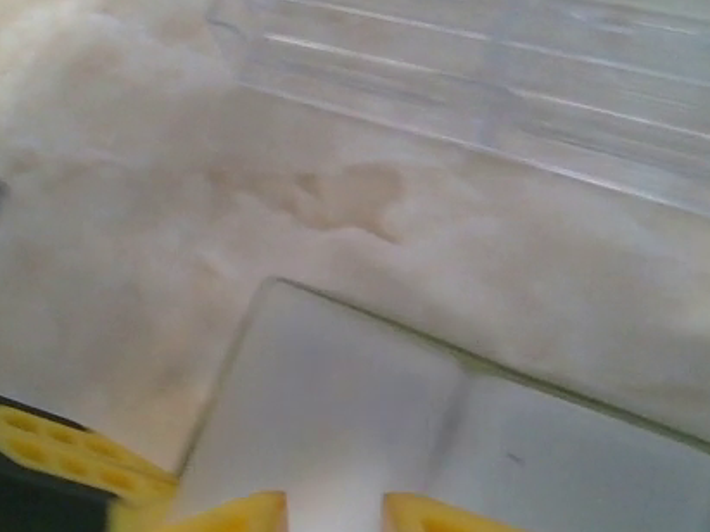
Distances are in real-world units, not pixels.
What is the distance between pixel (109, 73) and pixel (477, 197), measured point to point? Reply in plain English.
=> Around 16.7 cm, point to point.
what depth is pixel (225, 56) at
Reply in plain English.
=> 26.6 cm from the camera.
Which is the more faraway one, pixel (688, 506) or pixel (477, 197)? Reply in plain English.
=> Pixel (477, 197) is further.
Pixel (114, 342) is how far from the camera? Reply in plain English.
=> Roughly 23.9 cm from the viewpoint.
